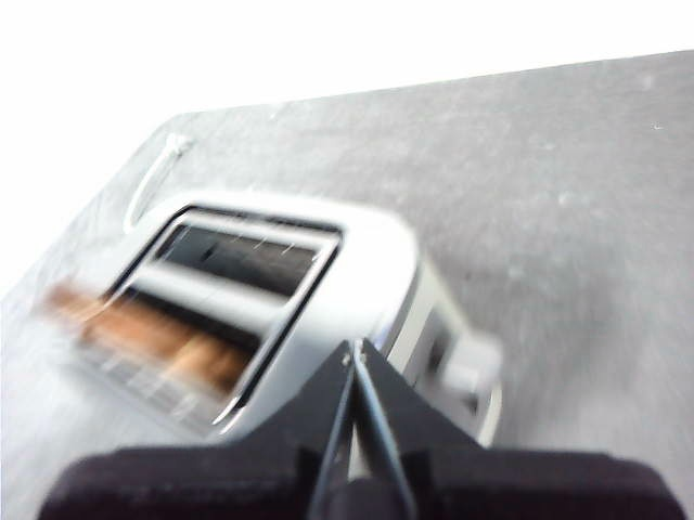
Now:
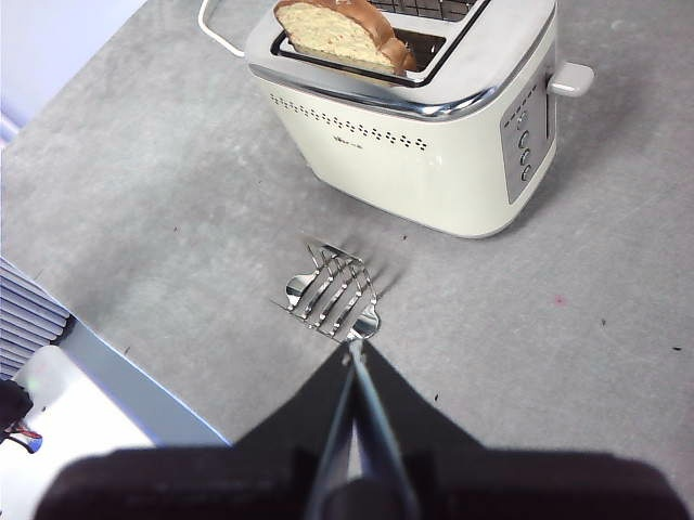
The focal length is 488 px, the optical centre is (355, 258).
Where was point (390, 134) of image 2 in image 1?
hidden
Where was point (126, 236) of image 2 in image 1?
out of view
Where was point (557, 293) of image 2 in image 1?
out of view
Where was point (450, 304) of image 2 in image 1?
out of view
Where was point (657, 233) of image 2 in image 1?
out of view
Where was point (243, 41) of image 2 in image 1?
hidden
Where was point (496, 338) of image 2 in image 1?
out of view
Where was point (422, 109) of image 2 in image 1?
hidden
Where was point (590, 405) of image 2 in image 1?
out of view
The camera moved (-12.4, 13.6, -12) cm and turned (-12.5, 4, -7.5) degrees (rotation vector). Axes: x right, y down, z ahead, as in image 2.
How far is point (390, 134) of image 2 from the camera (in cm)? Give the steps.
In image 1: hidden, so can't triangulate
Depth by eye ≈ 36.7 cm
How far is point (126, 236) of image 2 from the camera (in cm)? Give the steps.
In image 1: out of view, so can't triangulate
Depth by eye ≈ 63.5 cm
